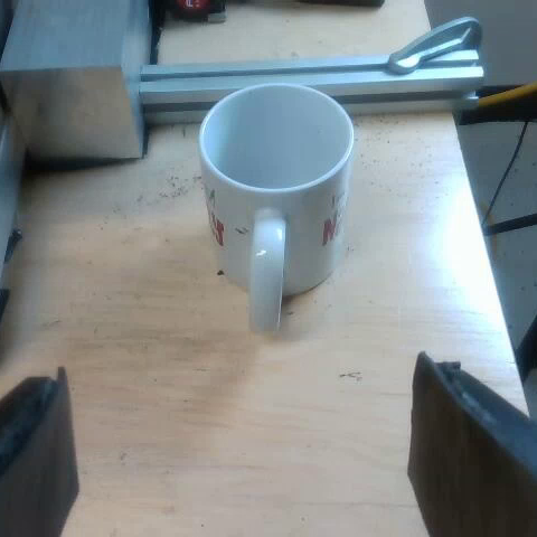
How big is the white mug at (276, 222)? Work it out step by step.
Real size ≈ 13.5 cm
Endpoints: (276, 84), (276, 329)
Apparent size = 329 - 84 = 245 px
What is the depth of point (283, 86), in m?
0.38
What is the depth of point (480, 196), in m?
1.43
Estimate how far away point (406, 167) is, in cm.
46.6
